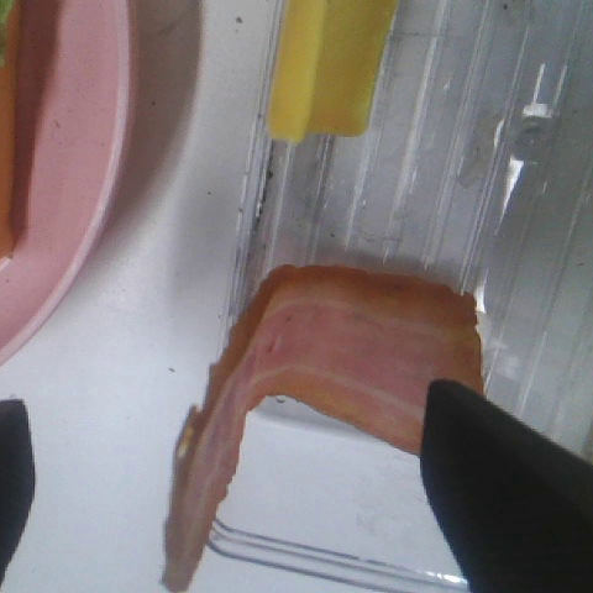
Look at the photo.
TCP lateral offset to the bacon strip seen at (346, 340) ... right 3.4 cm
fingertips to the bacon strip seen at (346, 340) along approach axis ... 4.0 cm
